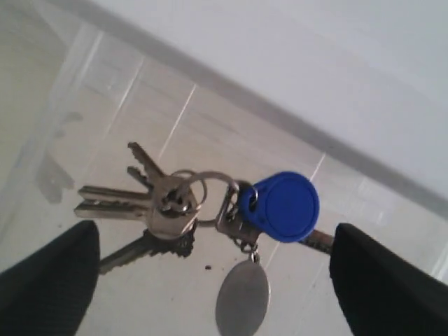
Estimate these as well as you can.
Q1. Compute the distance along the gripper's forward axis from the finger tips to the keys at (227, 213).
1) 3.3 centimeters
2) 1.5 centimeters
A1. 1

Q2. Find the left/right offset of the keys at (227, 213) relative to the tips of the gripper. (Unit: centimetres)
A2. 0.3 centimeters to the right

